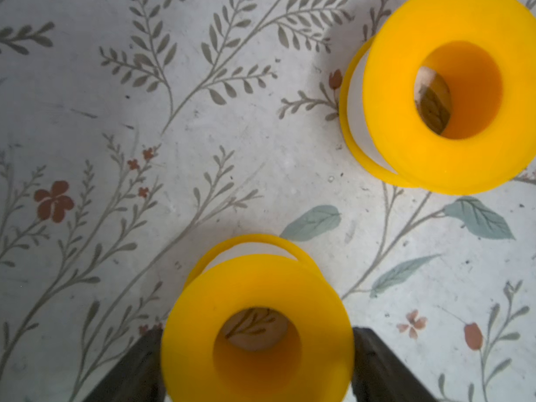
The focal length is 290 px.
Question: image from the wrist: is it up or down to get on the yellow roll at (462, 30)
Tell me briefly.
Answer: Should be up.

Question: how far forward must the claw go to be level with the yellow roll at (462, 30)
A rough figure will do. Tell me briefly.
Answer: About 0.04 m along the axis.

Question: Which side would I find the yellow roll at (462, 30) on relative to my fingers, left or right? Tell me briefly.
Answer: Hmm, right.

